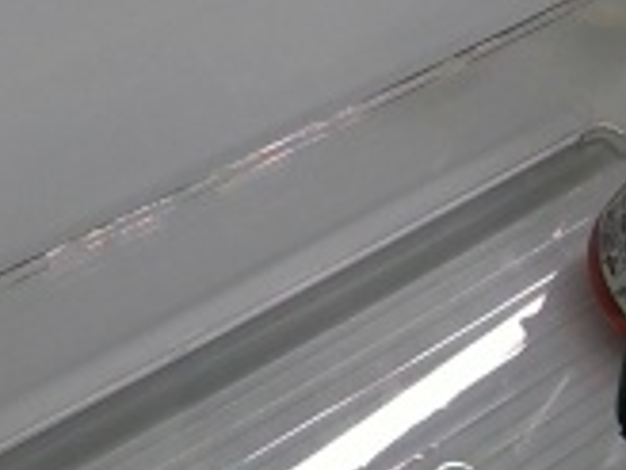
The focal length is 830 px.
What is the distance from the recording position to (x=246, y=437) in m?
0.23

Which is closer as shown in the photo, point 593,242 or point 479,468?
point 479,468

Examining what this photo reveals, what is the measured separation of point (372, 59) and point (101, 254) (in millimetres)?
126

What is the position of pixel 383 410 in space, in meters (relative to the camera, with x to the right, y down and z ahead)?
(0.019, 0.049, 0.238)

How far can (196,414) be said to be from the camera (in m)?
0.23

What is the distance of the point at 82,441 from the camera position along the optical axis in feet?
0.73

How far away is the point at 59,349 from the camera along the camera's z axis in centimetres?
23.8

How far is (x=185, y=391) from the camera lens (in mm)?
235

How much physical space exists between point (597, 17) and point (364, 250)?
0.470 feet

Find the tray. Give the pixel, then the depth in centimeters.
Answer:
(295, 357), 24.4 centimeters

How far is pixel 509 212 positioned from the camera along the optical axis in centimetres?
28.0

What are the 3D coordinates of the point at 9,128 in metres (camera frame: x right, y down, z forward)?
(-0.108, -0.038, 0.282)

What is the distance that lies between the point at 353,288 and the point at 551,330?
5.9 cm

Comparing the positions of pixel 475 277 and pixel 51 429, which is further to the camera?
pixel 475 277

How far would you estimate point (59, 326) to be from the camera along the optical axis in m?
0.24

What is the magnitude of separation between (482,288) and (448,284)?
0.01 meters

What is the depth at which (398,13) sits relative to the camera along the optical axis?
327 mm

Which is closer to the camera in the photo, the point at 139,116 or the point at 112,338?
the point at 112,338
